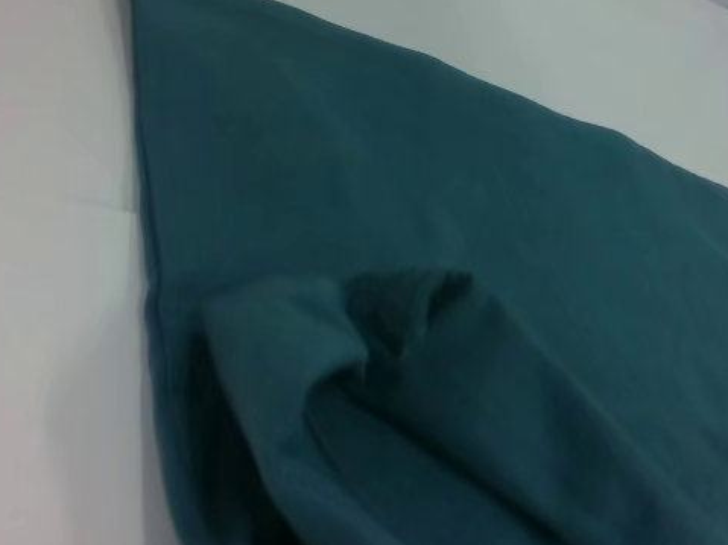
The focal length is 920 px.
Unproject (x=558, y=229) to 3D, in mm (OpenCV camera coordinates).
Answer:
(97, -21, 466)

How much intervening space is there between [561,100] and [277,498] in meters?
0.408

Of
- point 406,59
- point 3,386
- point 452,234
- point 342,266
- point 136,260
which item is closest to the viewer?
point 3,386

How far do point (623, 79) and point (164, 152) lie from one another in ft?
1.466

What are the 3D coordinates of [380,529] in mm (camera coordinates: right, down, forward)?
(5, 74, 270)

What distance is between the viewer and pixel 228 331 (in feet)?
0.940

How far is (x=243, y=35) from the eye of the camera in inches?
17.00

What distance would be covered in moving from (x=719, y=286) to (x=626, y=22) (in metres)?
0.366

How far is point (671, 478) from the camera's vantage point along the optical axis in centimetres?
36.6

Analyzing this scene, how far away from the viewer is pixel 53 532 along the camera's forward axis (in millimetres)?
224

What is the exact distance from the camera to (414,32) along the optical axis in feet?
1.804

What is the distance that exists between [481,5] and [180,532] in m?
0.495

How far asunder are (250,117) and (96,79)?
65 mm

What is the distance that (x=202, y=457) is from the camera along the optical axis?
257 mm

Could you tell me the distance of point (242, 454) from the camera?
26.5 centimetres

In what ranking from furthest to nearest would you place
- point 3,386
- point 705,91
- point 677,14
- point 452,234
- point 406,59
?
1. point 677,14
2. point 705,91
3. point 406,59
4. point 452,234
5. point 3,386

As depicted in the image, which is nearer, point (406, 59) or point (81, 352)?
point (81, 352)

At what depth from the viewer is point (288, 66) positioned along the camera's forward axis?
0.436 meters

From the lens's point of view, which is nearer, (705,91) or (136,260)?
(136,260)

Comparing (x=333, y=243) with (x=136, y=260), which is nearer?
(x=136, y=260)

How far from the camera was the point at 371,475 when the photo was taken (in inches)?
11.24

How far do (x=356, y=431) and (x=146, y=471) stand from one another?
72mm

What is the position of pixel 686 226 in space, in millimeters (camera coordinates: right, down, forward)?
(187, -27, 549)
